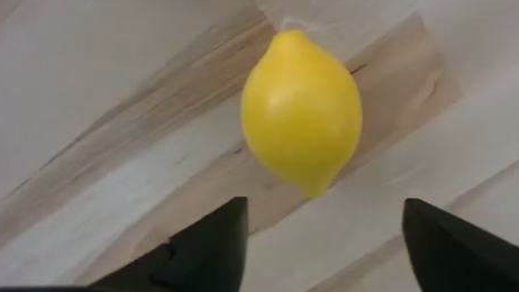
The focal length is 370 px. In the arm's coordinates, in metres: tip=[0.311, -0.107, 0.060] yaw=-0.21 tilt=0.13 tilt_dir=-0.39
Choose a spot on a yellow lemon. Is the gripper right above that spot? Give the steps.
Yellow lemon: at (300, 112)
Where the gripper would land: (309, 166)
Error right in the image ≈ -0.003 m
Error up in the image ≈ 0.021 m
Image right, in the arm's axes = (cos(yaw), sin(yaw)) = (cos(-0.21), sin(-0.21)) = (0.978, -0.208)
Image up, in the arm's axes = (-sin(yaw), cos(yaw)) = (0.208, 0.978)
Move = error right × image right + error up × image up = -0.003 × (0.978, -0.208) + 0.021 × (0.208, 0.978) = (0.001, 0.021) m
Target = tip + move = (0.311, -0.107) + (0.001, 0.021) = (0.312, -0.086) m
Distance to move = √(0.001² + 0.021²) = 0.021 m
Lined up (within 0.02 m)? 0.021 ≥ 0.02, so no
